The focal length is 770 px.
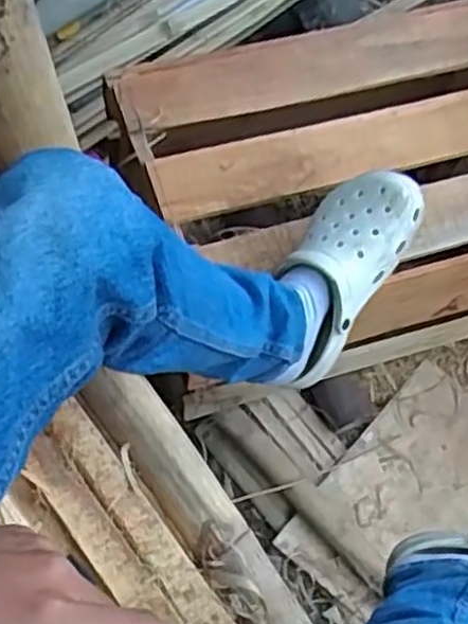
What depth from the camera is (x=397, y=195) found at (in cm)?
80.8

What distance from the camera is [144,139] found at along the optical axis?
961mm

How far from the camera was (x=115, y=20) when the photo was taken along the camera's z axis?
1.39 m

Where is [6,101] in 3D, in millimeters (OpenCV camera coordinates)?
(-161, -146, 571)

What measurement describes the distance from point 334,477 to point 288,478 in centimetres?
9.4

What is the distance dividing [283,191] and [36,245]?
0.59m

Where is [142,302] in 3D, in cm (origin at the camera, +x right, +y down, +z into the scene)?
(-5.3, -0.4, 45.3)

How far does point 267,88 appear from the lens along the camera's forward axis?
997mm

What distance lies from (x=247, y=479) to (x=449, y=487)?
1.078 feet

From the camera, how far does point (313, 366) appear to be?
840 millimetres

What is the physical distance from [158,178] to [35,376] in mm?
569

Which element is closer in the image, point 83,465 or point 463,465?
point 83,465

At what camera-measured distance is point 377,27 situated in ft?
3.49

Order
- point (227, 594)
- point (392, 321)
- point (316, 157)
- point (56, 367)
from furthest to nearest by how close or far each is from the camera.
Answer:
point (392, 321) > point (316, 157) > point (227, 594) > point (56, 367)

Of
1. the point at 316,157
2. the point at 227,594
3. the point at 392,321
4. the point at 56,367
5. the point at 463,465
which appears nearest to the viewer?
the point at 56,367

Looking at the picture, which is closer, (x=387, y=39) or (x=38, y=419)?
(x=38, y=419)

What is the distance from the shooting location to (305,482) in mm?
1143

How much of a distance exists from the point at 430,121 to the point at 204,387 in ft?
1.50

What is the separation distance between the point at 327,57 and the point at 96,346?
70.3 centimetres

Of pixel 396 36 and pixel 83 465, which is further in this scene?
pixel 396 36

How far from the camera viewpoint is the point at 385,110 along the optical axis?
1.01 m

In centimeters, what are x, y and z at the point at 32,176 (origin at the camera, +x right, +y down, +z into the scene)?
(-10.7, -7.0, 42.2)

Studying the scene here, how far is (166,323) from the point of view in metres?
0.50
